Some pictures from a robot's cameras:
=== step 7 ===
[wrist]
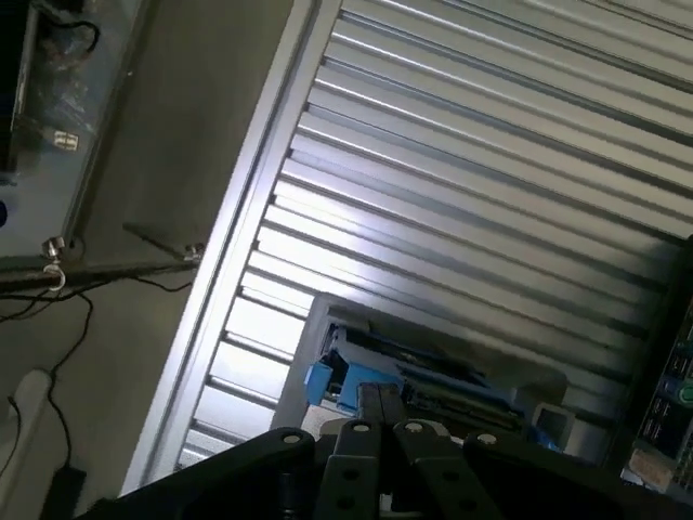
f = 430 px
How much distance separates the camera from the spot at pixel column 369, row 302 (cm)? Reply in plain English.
In camera coordinates, the spot at pixel column 369, row 302 has a depth of 34.8 cm.
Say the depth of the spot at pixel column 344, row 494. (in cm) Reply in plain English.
The spot at pixel column 344, row 494 appears at a camera distance of 7.9 cm.
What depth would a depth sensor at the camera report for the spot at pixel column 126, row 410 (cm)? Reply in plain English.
Along the camera's viewing axis, the spot at pixel column 126, row 410 is 120.2 cm out.
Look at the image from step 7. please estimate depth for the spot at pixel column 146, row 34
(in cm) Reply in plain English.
The spot at pixel column 146, row 34 is at a depth of 118.8 cm.
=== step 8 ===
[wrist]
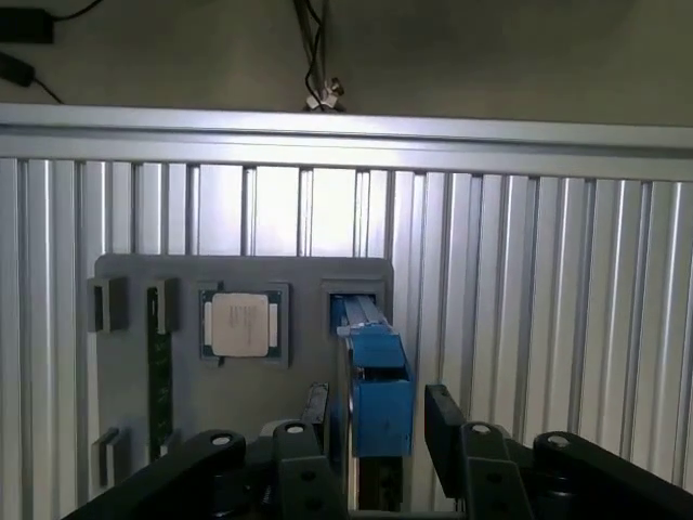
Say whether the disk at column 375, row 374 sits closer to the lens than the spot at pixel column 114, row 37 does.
Yes.
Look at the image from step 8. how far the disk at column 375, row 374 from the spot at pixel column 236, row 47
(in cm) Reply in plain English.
The actual distance between the disk at column 375, row 374 and the spot at pixel column 236, row 47 is close to 116.7 cm.
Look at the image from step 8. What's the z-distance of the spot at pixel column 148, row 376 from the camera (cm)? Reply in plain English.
The distance between the lens and the spot at pixel column 148, row 376 is 26.9 cm.
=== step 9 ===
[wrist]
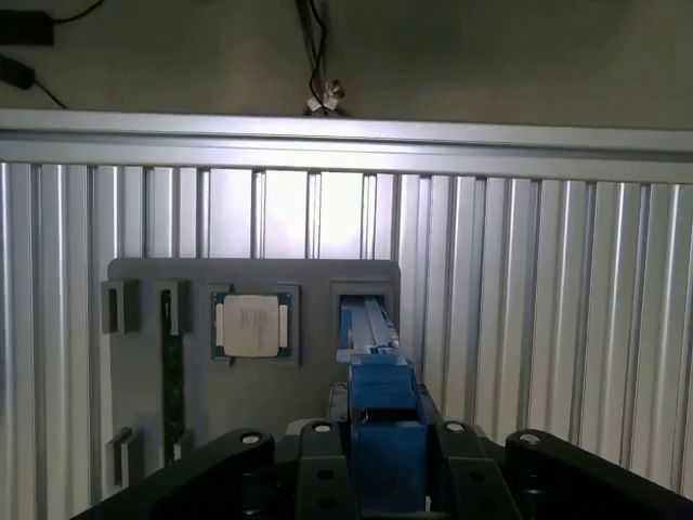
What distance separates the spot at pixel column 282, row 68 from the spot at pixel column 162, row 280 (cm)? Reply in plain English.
The real-world distance between the spot at pixel column 282, row 68 and the spot at pixel column 162, row 280 is approximately 96.4 cm.
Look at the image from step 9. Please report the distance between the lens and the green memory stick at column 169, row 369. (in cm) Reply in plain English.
The camera is separated from the green memory stick at column 169, row 369 by 28.4 cm.
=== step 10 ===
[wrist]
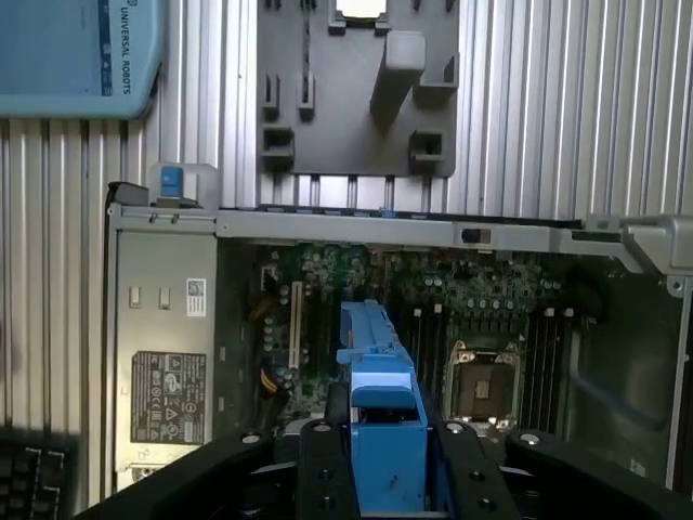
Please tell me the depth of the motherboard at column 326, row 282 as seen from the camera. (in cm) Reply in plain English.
The camera's distance to the motherboard at column 326, row 282 comes out to 43.5 cm.
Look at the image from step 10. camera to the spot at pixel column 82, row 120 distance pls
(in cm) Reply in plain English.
The estimated depth of the spot at pixel column 82, row 120 from the camera is 43.8 cm.
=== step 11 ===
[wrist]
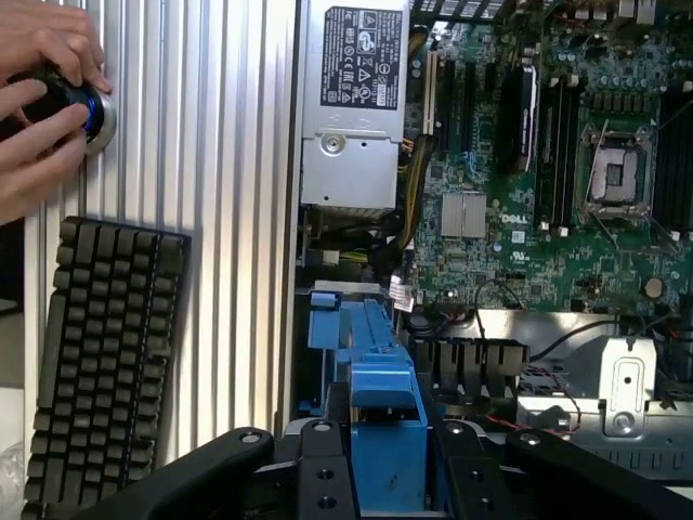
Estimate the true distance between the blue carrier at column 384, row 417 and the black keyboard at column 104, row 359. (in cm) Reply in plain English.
The vector from the blue carrier at column 384, row 417 to the black keyboard at column 104, row 359 has a length of 38.5 cm.
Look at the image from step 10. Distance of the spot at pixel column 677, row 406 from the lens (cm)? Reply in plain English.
The spot at pixel column 677, row 406 is at a depth of 29.7 cm.
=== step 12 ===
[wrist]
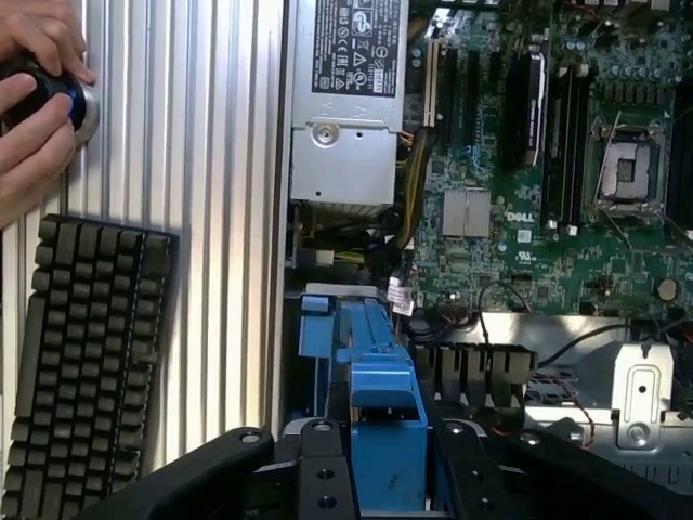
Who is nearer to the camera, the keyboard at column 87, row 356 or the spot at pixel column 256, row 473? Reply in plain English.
Between the keyboard at column 87, row 356 and the spot at pixel column 256, row 473, the lens is nearest to the spot at pixel column 256, row 473.
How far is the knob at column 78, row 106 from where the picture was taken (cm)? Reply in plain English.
In this image, the depth of the knob at column 78, row 106 is roughly 39.5 cm.
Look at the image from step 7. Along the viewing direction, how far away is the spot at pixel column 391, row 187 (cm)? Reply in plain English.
Along the camera's viewing axis, the spot at pixel column 391, row 187 is 34.7 cm out.
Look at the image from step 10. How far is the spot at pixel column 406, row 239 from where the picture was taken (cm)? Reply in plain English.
From the lens, the spot at pixel column 406, row 239 is about 28.2 cm away.
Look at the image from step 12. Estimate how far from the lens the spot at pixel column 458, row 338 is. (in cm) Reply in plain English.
The spot at pixel column 458, row 338 appears at a camera distance of 42.1 cm.
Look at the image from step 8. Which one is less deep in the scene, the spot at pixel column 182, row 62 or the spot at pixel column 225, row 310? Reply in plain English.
Looking at the spot at pixel column 182, row 62 and the spot at pixel column 225, row 310, the camera sits closer to the spot at pixel column 225, row 310.
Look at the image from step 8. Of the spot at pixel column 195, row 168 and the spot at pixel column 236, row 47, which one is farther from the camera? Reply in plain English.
From the camera's viewpoint, the farther of the spot at pixel column 236, row 47 and the spot at pixel column 195, row 168 is the spot at pixel column 236, row 47.
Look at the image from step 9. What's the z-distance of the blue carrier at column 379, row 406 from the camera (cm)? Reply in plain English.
From the lens, the blue carrier at column 379, row 406 is about 12.4 cm away.
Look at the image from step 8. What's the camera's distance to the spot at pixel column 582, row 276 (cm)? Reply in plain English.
The depth of the spot at pixel column 582, row 276 is 30.2 cm.
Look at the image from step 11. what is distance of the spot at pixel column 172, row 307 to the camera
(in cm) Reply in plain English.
Along the camera's viewing axis, the spot at pixel column 172, row 307 is 42.5 cm out.
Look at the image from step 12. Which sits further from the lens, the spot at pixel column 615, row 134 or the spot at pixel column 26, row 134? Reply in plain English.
For the spot at pixel column 26, row 134 versus the spot at pixel column 615, row 134, the deeper object is the spot at pixel column 615, row 134.
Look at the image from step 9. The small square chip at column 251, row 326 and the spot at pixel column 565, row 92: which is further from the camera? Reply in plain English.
Depth comparison of the small square chip at column 251, row 326 and the spot at pixel column 565, row 92: the farther is the spot at pixel column 565, row 92.
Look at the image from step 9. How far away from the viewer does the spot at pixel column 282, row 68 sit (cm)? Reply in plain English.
Seen from the camera, the spot at pixel column 282, row 68 lies at a depth of 110.7 cm.
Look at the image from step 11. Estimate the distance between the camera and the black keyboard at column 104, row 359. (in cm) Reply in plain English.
Measured from the camera, the black keyboard at column 104, row 359 is 41.4 cm away.
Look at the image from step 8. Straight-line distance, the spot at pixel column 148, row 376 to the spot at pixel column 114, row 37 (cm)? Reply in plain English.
Between the spot at pixel column 148, row 376 and the spot at pixel column 114, row 37, the distance is 116.1 cm.
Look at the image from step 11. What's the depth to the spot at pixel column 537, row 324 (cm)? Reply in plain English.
Relative to the camera, the spot at pixel column 537, row 324 sits at a depth of 45.0 cm.
